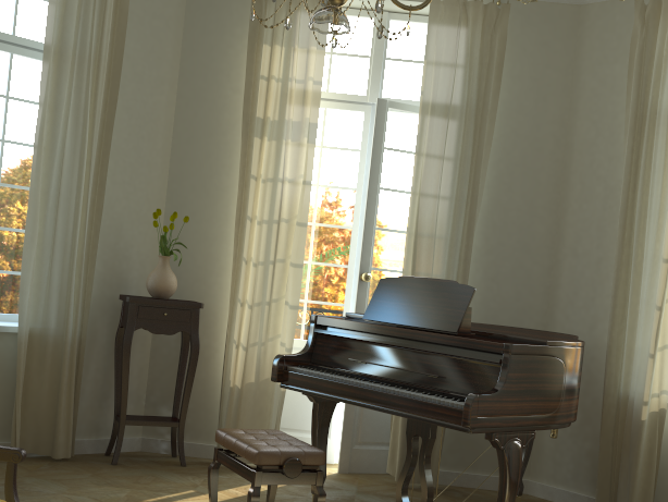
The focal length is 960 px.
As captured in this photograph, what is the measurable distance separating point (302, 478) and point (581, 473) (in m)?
2.71

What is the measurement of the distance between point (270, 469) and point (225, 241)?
2674 millimetres

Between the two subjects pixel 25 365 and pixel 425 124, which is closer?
pixel 25 365

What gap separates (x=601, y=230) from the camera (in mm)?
6550

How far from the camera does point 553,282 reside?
680 cm

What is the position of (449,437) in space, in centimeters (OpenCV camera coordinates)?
(83, 133, 682)

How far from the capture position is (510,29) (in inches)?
272

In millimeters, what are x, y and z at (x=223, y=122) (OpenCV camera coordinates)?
(-789, -917, 6994)

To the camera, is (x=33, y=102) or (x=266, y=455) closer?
(x=266, y=455)

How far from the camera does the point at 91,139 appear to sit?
6398mm

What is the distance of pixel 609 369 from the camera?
6.13m

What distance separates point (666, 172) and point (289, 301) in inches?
104

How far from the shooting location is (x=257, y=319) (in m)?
6.75

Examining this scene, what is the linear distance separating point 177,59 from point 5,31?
1164mm

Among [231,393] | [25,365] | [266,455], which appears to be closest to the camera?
[266,455]

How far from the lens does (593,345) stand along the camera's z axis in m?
6.50

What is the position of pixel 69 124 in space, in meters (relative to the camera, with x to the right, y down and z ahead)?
(-1.70, -0.81, 6.31)

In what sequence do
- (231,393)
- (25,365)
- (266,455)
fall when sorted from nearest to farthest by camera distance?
1. (266,455)
2. (25,365)
3. (231,393)

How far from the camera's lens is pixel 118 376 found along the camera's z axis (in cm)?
664

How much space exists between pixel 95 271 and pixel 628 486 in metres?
3.79

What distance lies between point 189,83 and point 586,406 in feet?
11.8

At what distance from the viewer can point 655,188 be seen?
20.0 ft

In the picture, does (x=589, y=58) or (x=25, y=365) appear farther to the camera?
(x=589, y=58)
